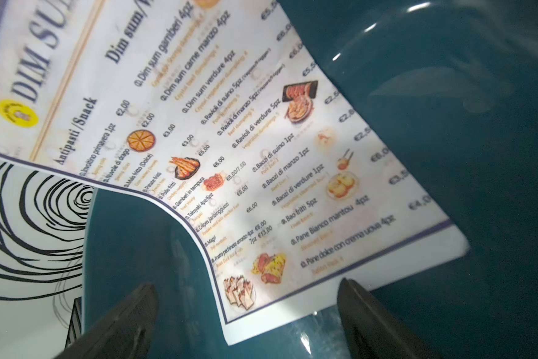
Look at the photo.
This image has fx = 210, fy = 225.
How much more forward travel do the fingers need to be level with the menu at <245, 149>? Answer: Estimated 6 cm.
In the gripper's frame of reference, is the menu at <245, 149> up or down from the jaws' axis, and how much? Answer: Move the gripper 4 cm up.
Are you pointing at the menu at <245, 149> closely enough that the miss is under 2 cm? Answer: Nope.
